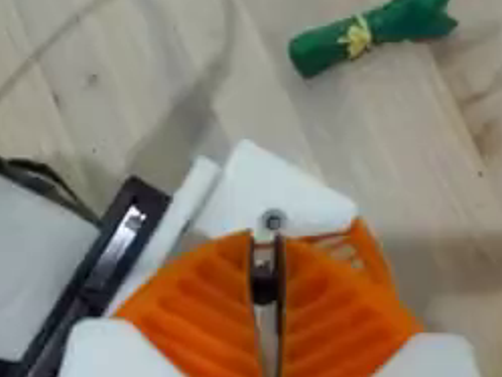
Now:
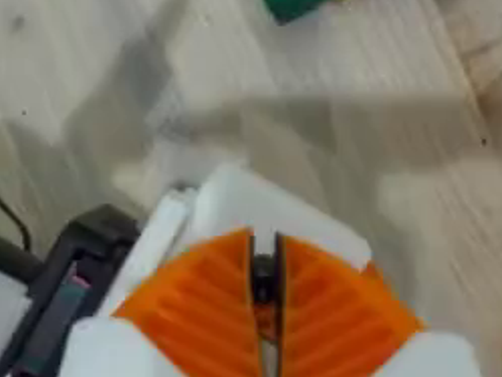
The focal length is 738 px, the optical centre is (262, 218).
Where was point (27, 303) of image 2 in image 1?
[95, 233]
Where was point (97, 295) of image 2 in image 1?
[150, 228]
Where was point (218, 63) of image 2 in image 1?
[254, 111]
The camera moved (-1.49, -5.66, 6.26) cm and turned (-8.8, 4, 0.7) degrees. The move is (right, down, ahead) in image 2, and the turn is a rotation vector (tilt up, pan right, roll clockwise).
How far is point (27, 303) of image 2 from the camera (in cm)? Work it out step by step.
Same point in image 1: (95, 233)
Lens distortion: small
With the camera's turn undone = (95, 233) rotated by (8.8, -4, -0.7) degrees = (38, 121)
Disparity in y = 121 - 303 = -182 px
Pixels from centre = 121 - 218 = -97 px
Depth = (focal length * move down - pixels from centre * move ahead) / disparity = (738 * (-5.66) - (-97) * 6.26) / (-182) = (-4177.08 - (-607.22)) / (-182) = -3569.86 / (-182) = 19.6 cm
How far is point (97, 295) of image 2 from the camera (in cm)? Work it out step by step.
Same point in image 1: (150, 228)
Lens distortion: small
With the camera's turn undone = (150, 228) rotated by (8.8, -4, -0.7) degrees = (95, 115)
Disparity in y = 115 - 295 = -180 px
Pixels from centre = 115 - 218 = -103 px
Depth = (focal length * move down - pixels from centre * move ahead) / disparity = (738 * (-5.66) - (-103) * 6.26) / (-180) = (-4177.08 - (-644.78)) / (-180) = -3532.3 / (-180) = 19.6 cm
